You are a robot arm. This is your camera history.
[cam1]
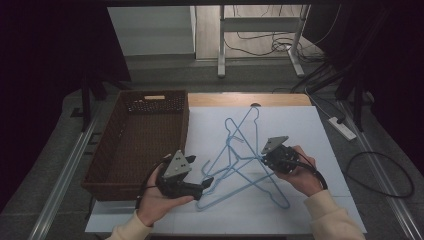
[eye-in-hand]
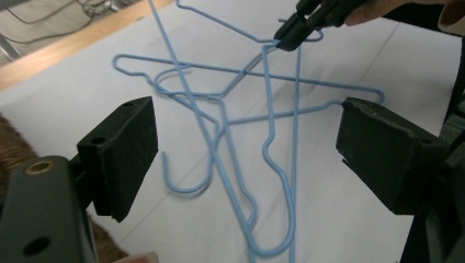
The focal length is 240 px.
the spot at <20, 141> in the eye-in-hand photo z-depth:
251 mm
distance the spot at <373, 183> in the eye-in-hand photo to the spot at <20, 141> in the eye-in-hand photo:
322 mm
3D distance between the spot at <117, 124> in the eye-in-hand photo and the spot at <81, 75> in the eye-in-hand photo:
340 mm
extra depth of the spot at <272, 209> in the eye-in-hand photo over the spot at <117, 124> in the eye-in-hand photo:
150 mm
